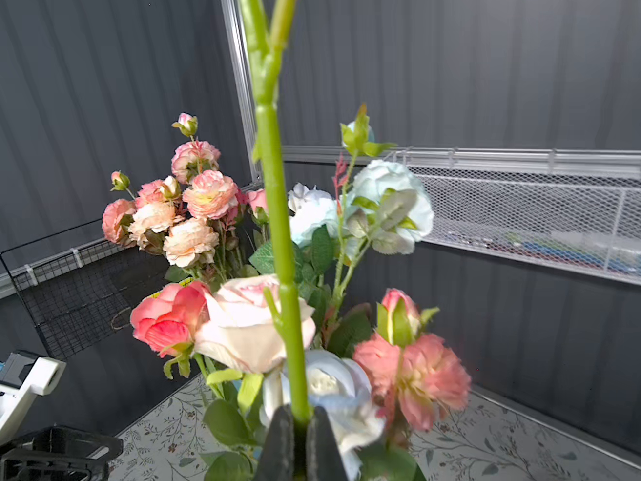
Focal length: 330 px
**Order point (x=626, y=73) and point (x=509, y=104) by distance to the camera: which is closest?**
When point (x=626, y=73) and point (x=509, y=104) are compared by distance to the camera, the closer is point (x=626, y=73).

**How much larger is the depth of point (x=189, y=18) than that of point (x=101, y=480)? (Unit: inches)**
Subtracting the depth of point (x=101, y=480) from that of point (x=189, y=18) gives 16.9 inches.

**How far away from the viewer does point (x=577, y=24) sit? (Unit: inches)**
Seen from the camera, point (x=577, y=24) lies at a depth of 17.6 inches.

